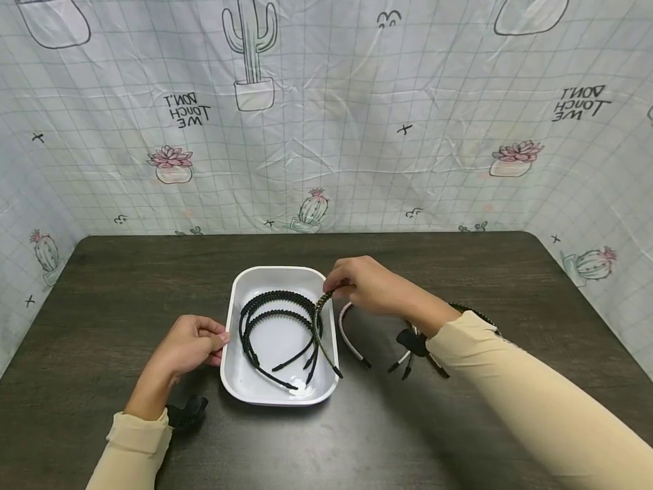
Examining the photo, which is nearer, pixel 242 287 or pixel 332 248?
pixel 242 287

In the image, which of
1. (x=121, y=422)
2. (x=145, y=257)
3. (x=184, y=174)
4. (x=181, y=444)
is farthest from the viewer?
(x=145, y=257)

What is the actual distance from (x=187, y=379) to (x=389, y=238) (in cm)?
50.8

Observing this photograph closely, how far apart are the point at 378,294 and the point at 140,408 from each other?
1.025 ft

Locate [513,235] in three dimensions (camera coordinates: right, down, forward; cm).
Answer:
(40.3, -2.4, 80.2)

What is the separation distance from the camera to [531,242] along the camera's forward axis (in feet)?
2.59

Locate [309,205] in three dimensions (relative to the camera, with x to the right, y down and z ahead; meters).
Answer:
(-0.034, -0.089, 0.673)

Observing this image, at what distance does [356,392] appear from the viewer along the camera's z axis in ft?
1.67

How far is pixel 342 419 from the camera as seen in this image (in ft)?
1.56

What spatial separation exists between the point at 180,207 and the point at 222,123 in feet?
0.72

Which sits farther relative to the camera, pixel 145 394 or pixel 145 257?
pixel 145 257

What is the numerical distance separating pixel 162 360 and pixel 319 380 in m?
0.24

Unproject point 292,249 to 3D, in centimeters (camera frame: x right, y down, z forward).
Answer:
(-6.9, 1.1, 67.6)

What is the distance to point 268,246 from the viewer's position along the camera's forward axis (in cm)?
68.6

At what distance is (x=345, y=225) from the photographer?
28.64 inches

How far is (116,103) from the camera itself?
0.46 metres

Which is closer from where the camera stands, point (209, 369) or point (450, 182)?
point (209, 369)

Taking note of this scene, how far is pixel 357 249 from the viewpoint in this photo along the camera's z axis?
0.70m

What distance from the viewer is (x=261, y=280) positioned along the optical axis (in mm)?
573

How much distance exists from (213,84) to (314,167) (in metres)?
0.23

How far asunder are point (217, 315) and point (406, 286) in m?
0.33

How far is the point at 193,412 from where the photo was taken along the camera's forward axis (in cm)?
39.9

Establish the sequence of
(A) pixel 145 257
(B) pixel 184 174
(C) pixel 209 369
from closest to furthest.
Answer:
1. (C) pixel 209 369
2. (B) pixel 184 174
3. (A) pixel 145 257
